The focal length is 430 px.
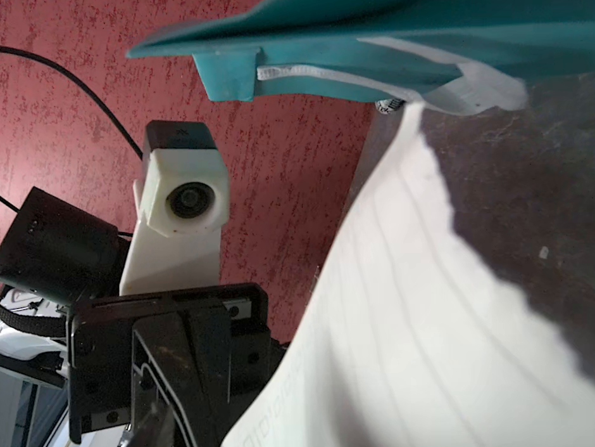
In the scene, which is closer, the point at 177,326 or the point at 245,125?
the point at 177,326

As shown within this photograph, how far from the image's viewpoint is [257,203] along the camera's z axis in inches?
30.38

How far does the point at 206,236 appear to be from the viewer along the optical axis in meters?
0.210

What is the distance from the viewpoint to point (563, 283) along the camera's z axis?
0.252 meters

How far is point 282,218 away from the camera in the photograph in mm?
783

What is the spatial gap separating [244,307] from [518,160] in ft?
0.709

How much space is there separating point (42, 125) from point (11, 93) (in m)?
0.068

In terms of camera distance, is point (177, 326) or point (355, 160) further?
point (355, 160)

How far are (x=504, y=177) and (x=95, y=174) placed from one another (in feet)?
2.126

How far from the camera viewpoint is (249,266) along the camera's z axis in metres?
0.802

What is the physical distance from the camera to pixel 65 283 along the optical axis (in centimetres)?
24.9

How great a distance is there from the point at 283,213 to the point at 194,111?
233 millimetres

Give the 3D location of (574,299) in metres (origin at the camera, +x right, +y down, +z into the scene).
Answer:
(0.145, 0.036, 0.243)

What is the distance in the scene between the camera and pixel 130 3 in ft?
2.169

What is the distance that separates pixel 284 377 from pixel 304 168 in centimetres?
63.9

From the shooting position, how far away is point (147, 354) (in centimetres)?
18.2

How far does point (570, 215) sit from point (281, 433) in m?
0.210

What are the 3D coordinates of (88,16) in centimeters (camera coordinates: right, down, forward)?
(-34.8, -32.1, 65.8)

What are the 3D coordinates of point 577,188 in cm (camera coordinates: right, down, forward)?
(15.8, -2.0, 25.7)

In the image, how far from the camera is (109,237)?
26.6 cm
